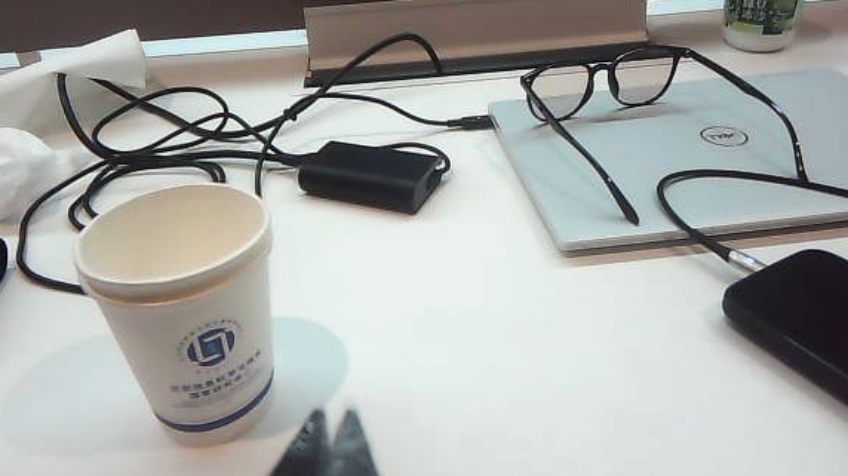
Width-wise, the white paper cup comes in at 6 centimeters.
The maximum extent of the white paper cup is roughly 11 centimeters.
